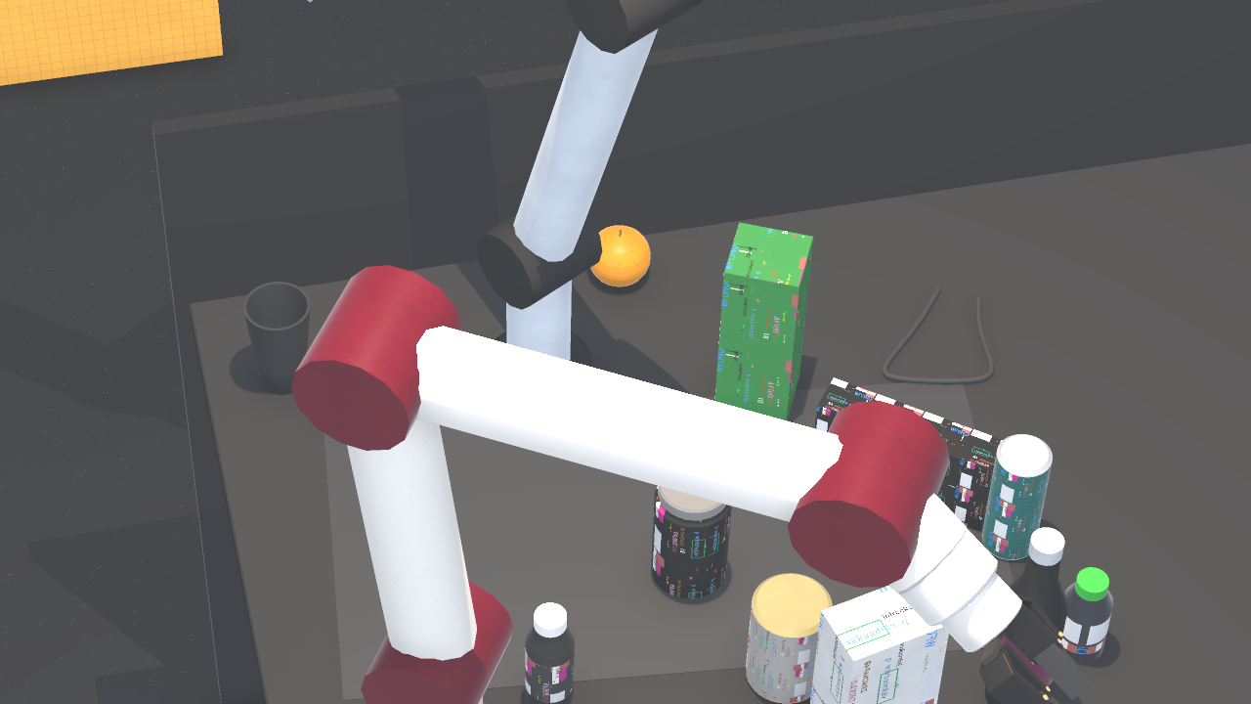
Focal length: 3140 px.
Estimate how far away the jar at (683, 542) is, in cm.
297.5
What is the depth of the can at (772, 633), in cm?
282.6
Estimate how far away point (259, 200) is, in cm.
330.6
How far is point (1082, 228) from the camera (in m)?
3.354
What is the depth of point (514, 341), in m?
3.108
